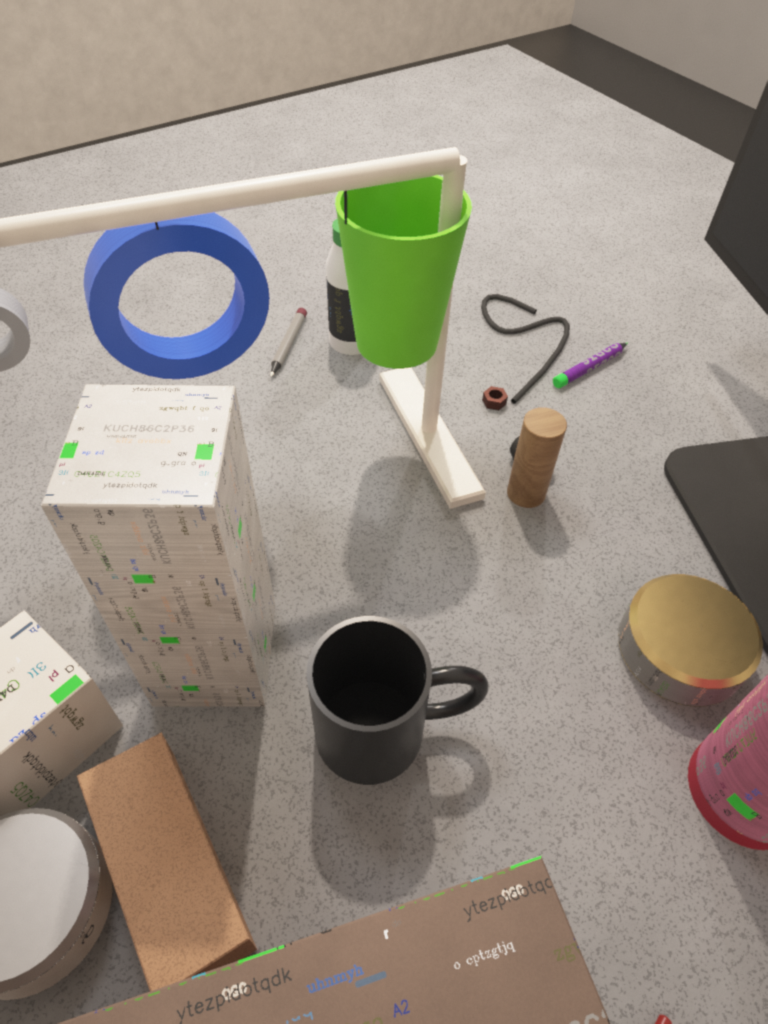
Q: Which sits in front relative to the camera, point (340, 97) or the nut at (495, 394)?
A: The nut at (495, 394) is closest.
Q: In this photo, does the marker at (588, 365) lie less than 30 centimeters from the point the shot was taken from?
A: no
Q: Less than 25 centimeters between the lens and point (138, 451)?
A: no
